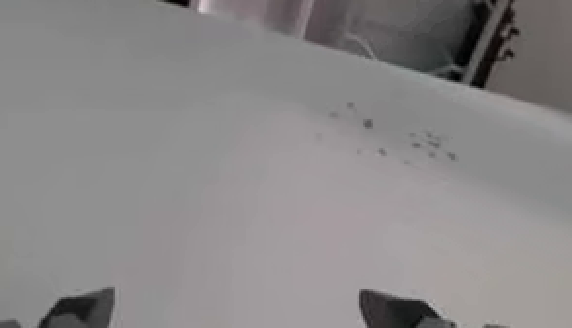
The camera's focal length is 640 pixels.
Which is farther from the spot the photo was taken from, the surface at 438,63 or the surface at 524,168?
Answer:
The surface at 438,63 is more distant.
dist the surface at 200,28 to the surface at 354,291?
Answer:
Straight line: 353 millimetres.
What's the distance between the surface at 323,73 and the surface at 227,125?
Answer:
Just about 162 millimetres.
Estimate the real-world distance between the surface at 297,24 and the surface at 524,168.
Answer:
Roughly 1135 millimetres.
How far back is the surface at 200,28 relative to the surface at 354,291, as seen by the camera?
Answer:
263 millimetres more distance.
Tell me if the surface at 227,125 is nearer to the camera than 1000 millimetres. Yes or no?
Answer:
Yes.
